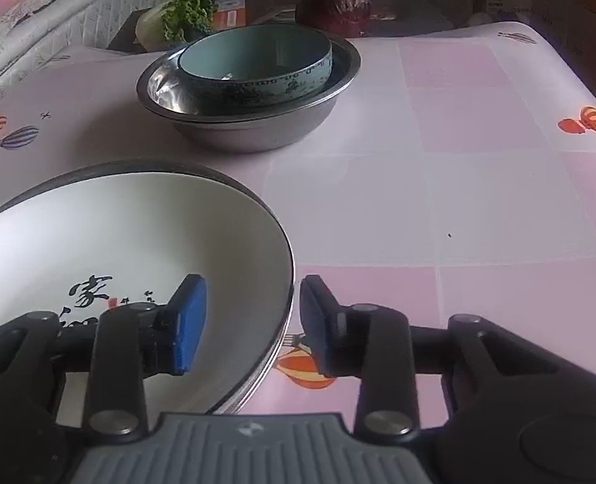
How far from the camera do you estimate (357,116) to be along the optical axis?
0.352 metres

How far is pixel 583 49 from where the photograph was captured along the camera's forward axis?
2.598 ft

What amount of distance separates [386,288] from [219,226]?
9.2cm

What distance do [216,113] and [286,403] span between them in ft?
0.646

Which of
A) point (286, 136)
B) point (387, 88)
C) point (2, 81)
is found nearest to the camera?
point (286, 136)

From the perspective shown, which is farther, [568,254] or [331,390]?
[568,254]

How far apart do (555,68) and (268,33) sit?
0.299 metres

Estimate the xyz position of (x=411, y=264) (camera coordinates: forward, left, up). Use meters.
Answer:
(0.243, -0.060, -0.013)

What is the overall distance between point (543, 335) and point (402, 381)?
0.544ft

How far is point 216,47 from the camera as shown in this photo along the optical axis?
356mm

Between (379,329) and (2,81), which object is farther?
(2,81)

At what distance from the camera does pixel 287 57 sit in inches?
14.05

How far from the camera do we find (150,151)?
1.108 ft

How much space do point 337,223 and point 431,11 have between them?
1.833 ft

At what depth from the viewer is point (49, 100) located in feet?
1.415

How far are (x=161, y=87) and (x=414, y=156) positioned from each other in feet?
0.635

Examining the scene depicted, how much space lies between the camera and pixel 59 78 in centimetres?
47.3

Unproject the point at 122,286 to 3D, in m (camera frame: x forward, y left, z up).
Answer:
(0.202, 0.079, -0.022)

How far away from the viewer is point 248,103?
0.294m

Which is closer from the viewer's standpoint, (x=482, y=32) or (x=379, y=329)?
(x=379, y=329)

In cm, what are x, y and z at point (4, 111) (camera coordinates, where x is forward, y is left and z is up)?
(42.6, 32.3, 13.5)

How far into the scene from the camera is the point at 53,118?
15.71 inches

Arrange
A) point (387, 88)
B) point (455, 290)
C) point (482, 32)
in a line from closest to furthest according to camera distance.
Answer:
point (455, 290), point (387, 88), point (482, 32)
